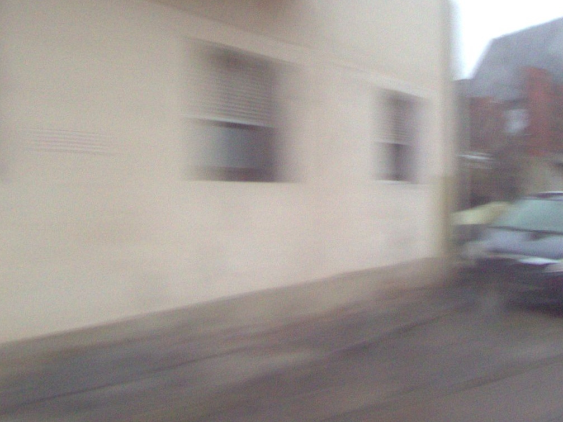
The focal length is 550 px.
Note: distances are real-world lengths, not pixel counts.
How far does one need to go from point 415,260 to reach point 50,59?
17.2 feet

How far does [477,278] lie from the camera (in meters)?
7.23

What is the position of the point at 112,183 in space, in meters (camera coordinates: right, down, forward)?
(-1.28, -0.21, 4.38)

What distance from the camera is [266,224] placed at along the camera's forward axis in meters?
5.57

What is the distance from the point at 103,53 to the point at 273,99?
2088mm

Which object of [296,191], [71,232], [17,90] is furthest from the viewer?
[296,191]

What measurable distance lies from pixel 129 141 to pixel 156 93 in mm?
452

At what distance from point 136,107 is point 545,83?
10400mm

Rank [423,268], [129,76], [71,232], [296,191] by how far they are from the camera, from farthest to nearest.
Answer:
[423,268], [296,191], [129,76], [71,232]

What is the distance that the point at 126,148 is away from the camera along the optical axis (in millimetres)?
4446

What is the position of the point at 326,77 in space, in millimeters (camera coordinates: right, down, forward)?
(519, -1448, 6234)

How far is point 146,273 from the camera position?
4524mm

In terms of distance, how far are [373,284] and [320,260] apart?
3.33 ft

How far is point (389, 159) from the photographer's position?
7.81 meters

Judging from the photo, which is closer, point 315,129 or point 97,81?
point 97,81

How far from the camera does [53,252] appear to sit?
3.99 m

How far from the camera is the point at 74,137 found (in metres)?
4.12

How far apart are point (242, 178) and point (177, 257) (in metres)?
1.25

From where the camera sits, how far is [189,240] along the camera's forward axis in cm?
483

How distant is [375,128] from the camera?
6972 mm

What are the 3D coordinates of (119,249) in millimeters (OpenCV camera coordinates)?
(-1221, 280, 4380)

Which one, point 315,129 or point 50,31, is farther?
point 315,129

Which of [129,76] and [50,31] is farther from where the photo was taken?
[129,76]
